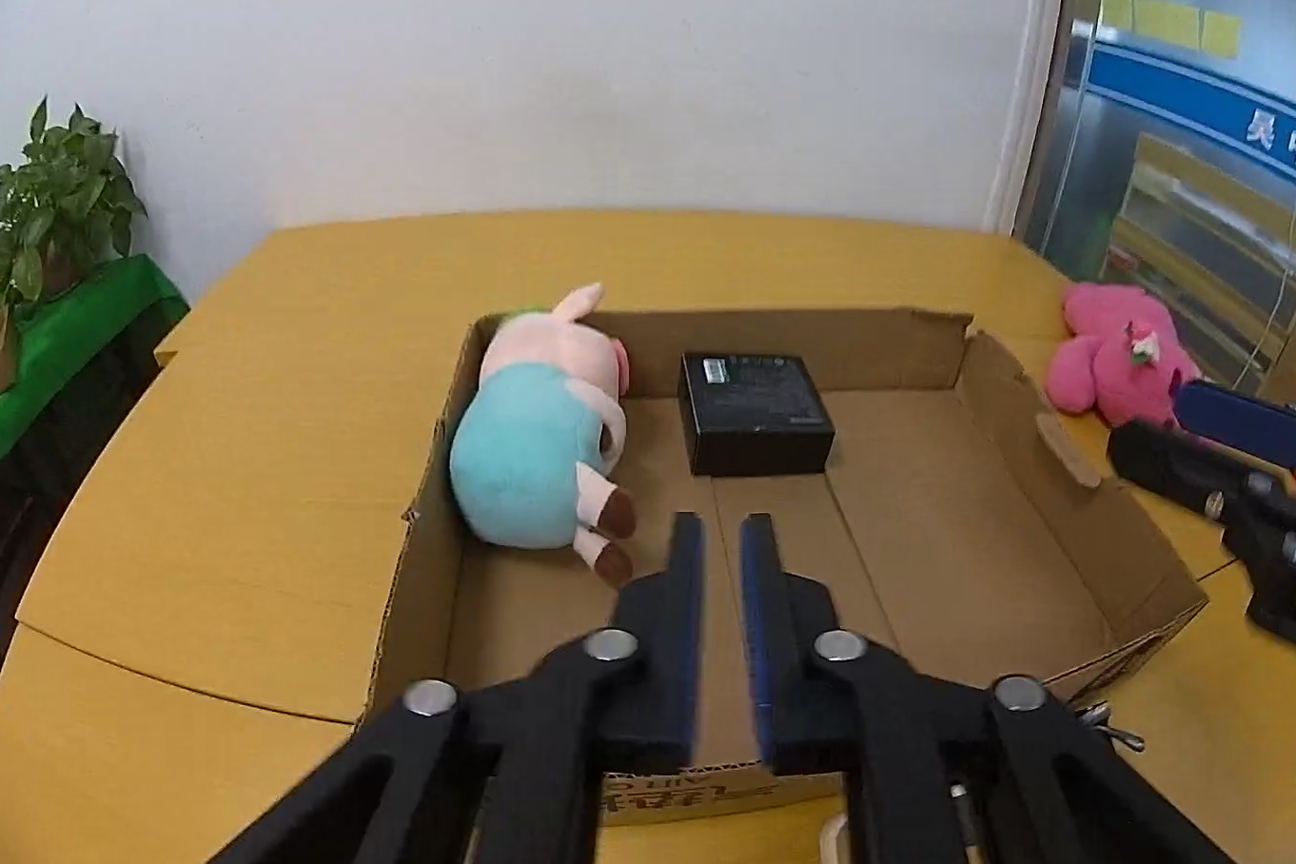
With the camera held level facing south, which way from centre lies the pink plush, east or west?

West.

Tapping the pink plush on its left edge sends it which way, away from the centre or toward the centre of the image?

Away from the centre.

